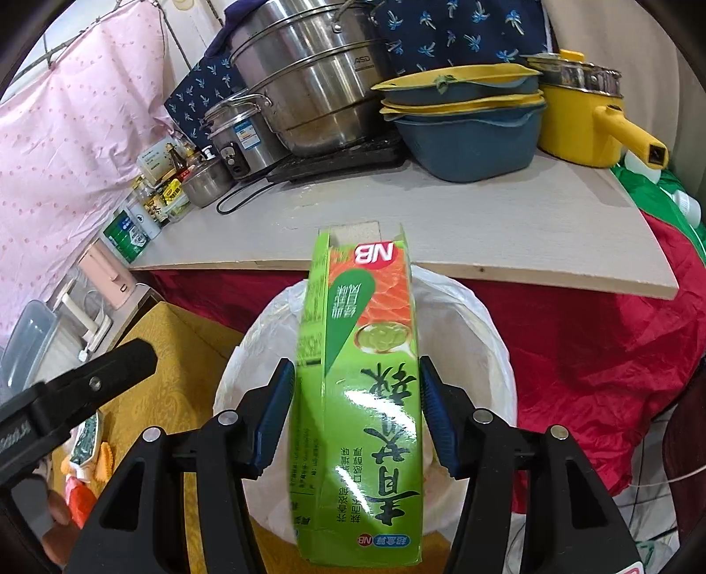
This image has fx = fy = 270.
What is the distance between the camera and the green carton at pixel (358, 398)? [inches] Answer: 3.9
Distance of the spot at (347, 345) from the lens? [inches] Answer: 4.4
How far does the camera sit from the lined trash bin at pixel (486, 353)? [inches] Answer: 6.8
How far is the spot at (342, 76) from where the picture was taken? [inches] Answer: 12.7
